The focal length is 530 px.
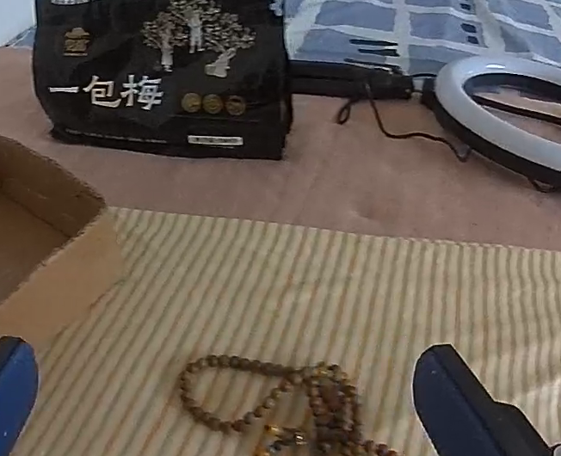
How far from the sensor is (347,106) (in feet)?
1.710

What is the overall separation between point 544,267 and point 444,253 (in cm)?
7.8

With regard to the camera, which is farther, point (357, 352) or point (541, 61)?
point (541, 61)

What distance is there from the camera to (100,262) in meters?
0.314

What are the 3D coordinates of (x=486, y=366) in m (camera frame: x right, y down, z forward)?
(0.124, 0.083, 0.292)

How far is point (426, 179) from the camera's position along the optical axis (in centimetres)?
43.4

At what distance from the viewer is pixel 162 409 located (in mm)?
275

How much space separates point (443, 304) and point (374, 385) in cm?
7.8

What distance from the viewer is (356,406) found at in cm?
26.5

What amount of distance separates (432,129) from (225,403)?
0.335m

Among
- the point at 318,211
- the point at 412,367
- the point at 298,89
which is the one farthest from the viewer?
the point at 298,89

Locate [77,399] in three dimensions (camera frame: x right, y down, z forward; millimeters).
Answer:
(-113, 99, 275)

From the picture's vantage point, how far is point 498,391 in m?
0.279

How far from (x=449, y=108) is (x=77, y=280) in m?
0.356

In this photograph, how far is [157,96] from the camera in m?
0.437

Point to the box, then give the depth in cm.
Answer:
(70, 266), 28.8 cm

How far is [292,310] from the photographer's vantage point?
12.96 inches
